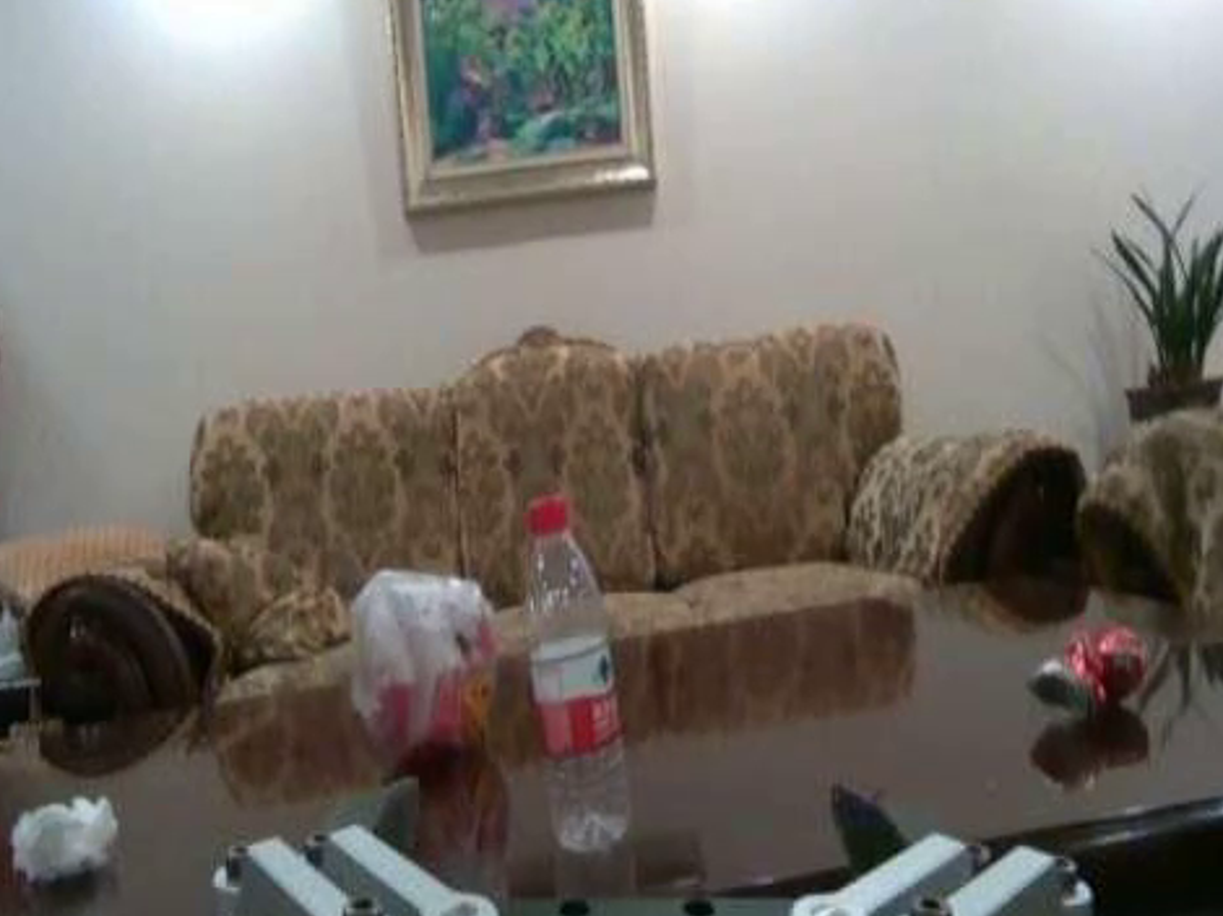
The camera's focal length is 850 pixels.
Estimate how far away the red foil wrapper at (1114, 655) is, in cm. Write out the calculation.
Real size: about 7.3 cm
Edges: (1079, 681), (1139, 639)
Apparent size = sqrt((1139 - 1079)^2 + (681 - 639)^2) = 73 px
Depth = focal length * real size / apparent size = 850 * 7.3 / 73 = 85.0 cm
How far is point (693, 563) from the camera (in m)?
2.387
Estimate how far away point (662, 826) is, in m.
0.675
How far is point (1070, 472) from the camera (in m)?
1.823
